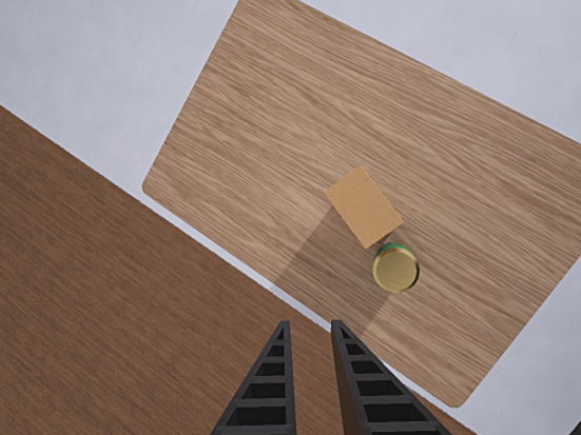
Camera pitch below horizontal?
76°.
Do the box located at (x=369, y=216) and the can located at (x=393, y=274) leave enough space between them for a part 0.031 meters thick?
No.
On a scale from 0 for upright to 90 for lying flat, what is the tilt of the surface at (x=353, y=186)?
90°.
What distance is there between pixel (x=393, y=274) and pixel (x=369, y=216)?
0.074 meters.
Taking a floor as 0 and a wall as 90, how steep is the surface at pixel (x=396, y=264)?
0°.
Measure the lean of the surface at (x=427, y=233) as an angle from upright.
90°.
